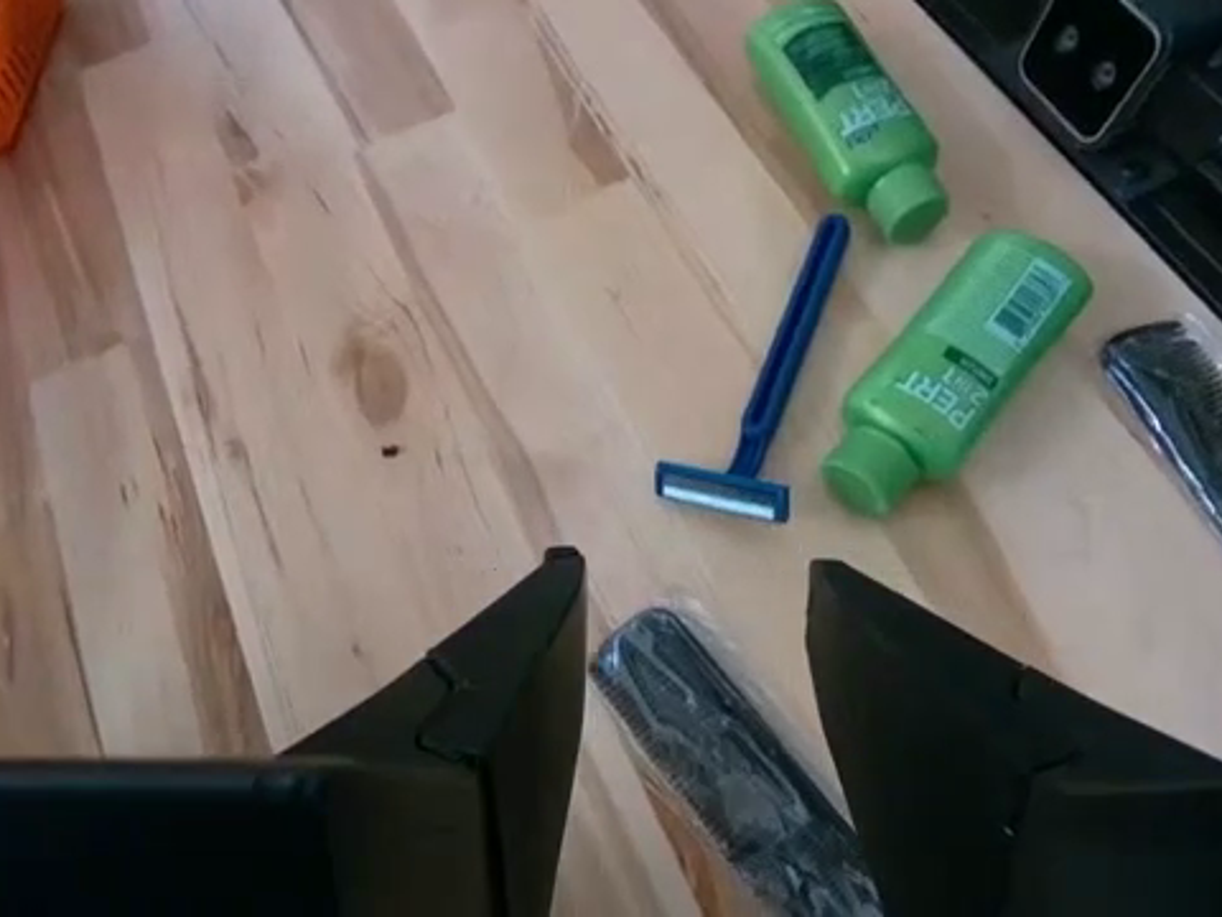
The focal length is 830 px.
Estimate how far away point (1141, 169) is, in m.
0.289
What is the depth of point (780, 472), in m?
0.257
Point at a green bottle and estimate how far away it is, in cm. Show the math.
Pixel: (927, 398)
Edges: (846, 505), (1047, 245)
Size in the image = sqrt((1047 - 846)^2 + (505 - 245)^2) = 329 px
True size ≈ 10.2 cm
Distance from the camera = focal length * true size / size in the image = 830 * 10.2 / 329 = 25.7 cm
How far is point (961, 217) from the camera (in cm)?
29.2
